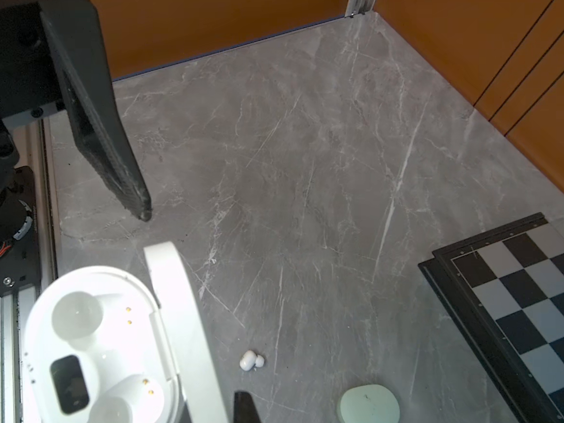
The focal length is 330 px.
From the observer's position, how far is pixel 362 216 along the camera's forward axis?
0.495 m

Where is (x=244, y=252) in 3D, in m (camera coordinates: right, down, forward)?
(-0.055, 0.053, 0.442)

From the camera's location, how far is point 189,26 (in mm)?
641

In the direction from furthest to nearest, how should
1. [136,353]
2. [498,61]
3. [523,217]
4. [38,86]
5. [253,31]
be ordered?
[253,31] → [498,61] → [523,217] → [38,86] → [136,353]

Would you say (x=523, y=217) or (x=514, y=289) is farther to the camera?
(x=523, y=217)

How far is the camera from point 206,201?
477 millimetres

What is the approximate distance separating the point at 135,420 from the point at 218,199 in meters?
0.401

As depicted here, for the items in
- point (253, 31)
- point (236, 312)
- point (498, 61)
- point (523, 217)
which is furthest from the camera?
point (253, 31)

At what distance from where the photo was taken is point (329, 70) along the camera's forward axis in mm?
655

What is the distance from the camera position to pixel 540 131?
58.9 cm

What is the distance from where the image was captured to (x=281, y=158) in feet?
1.748

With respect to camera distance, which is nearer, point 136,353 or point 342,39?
point 136,353

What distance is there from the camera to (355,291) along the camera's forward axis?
43.6cm

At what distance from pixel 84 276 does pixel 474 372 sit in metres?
0.442

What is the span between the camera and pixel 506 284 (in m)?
0.426

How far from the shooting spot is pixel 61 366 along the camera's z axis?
0.274 feet

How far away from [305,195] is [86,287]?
42.3 centimetres

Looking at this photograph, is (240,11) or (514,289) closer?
(514,289)

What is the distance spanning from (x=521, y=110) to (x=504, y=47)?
0.096 m

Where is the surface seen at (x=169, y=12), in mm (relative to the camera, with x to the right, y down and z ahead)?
(-217, -354, 602)

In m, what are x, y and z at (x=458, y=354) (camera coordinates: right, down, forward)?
(0.196, 0.154, 0.415)

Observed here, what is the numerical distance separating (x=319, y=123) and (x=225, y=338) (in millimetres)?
368

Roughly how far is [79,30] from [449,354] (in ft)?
1.493
